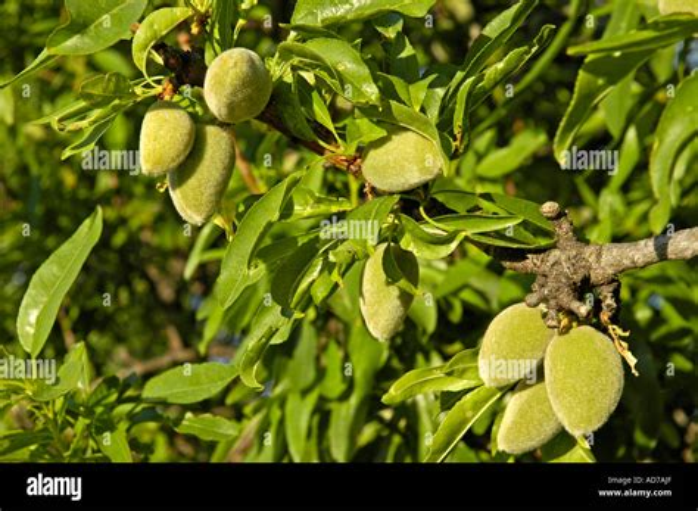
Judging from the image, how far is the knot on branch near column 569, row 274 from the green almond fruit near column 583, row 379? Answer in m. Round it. 0.04 m
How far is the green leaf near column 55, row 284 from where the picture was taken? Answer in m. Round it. 0.63 m
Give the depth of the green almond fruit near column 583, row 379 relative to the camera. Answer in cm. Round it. 51 cm
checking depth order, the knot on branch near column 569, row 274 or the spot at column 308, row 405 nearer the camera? the knot on branch near column 569, row 274
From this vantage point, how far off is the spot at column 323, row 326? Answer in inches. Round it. 31 in
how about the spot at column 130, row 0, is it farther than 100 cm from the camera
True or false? false
